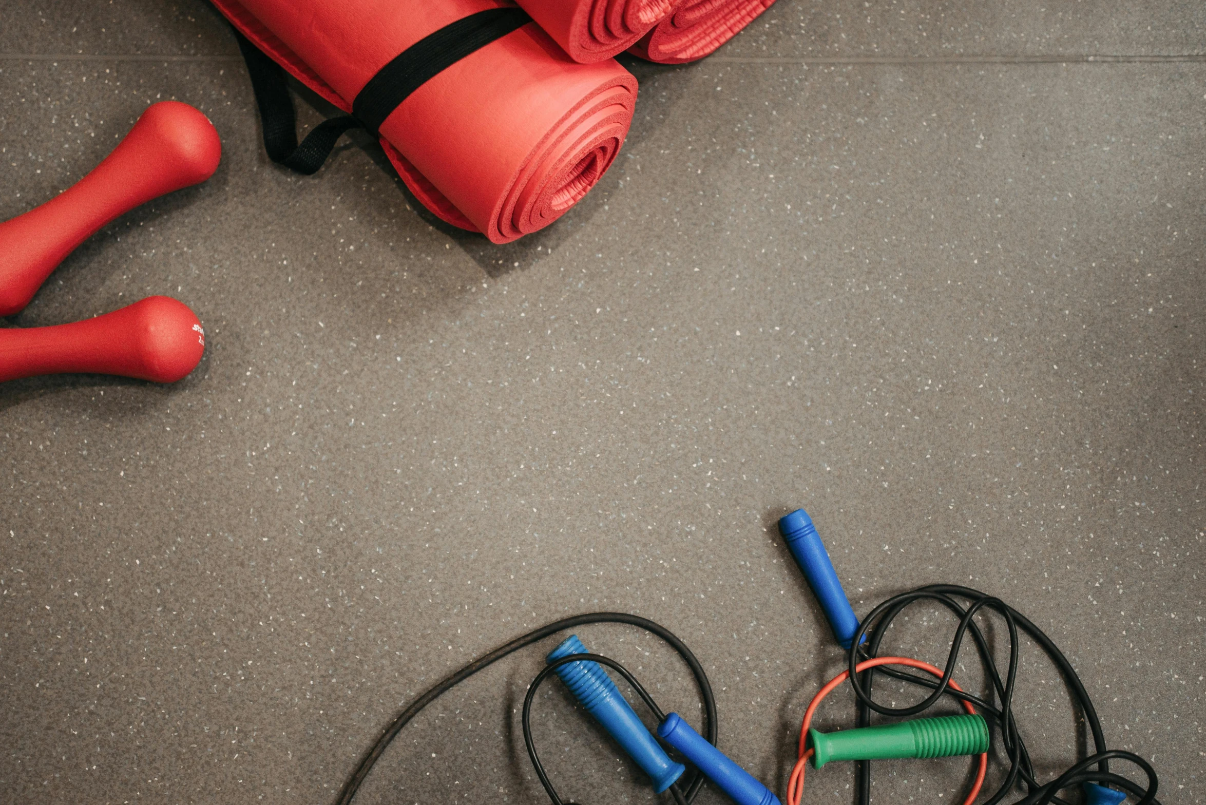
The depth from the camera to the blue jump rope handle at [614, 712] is 65 cm.
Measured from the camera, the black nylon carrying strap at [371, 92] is 62 cm away.
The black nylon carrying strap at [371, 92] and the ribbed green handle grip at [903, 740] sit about 58 cm from each other.
